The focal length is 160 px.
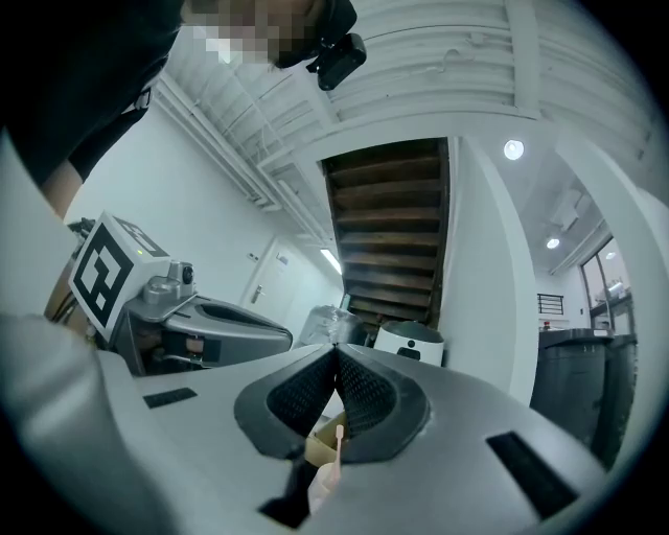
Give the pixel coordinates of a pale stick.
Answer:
[338,444]

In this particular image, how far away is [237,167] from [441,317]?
3152 millimetres

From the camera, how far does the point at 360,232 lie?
1854 mm

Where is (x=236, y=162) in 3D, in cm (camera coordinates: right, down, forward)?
(-121.4, -129.3, 153.9)

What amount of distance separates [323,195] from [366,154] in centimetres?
69.6

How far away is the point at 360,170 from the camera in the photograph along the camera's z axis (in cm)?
142.3

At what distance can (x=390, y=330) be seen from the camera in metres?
1.08

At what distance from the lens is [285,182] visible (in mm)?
1802

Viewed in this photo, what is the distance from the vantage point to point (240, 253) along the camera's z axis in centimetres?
213.0

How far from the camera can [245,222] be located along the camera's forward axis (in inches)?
83.62

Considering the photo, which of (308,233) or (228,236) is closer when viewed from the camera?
(228,236)

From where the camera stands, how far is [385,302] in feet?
6.88

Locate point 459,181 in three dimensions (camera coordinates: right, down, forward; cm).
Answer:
(112.7, -79.0, 111.6)

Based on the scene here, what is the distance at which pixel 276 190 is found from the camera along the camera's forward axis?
1902 mm

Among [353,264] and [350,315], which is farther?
[353,264]

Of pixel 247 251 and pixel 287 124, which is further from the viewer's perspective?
pixel 247 251

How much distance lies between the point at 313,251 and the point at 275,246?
904 mm

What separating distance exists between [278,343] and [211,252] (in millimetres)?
2318
